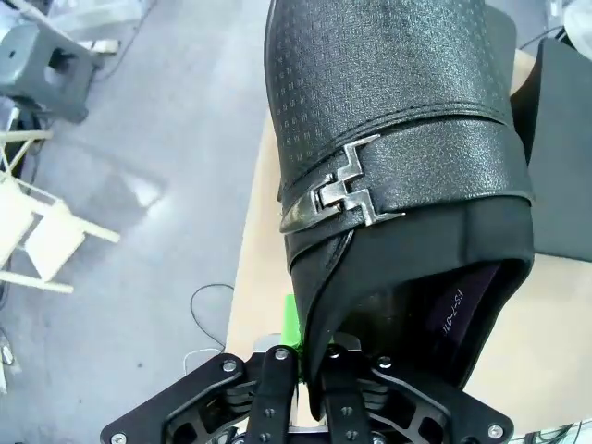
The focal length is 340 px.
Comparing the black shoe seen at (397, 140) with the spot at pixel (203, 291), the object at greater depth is the spot at pixel (203, 291).
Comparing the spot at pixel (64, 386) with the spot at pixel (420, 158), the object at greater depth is the spot at pixel (64, 386).
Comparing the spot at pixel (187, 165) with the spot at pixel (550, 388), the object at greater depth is the spot at pixel (187, 165).
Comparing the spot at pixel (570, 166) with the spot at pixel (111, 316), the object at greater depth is the spot at pixel (111, 316).
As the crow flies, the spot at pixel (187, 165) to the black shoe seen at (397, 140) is 126.0 cm.
